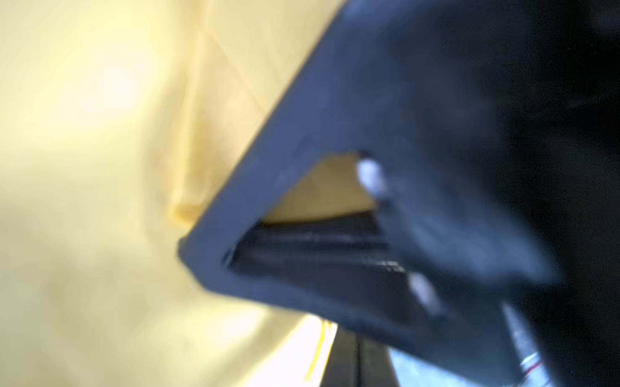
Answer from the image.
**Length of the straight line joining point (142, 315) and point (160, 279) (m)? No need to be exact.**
0.01

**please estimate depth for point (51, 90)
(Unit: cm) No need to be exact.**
8

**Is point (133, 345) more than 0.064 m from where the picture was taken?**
Yes.

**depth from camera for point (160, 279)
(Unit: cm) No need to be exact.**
10

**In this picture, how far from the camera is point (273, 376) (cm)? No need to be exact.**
12

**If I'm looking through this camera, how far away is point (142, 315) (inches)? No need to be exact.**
4

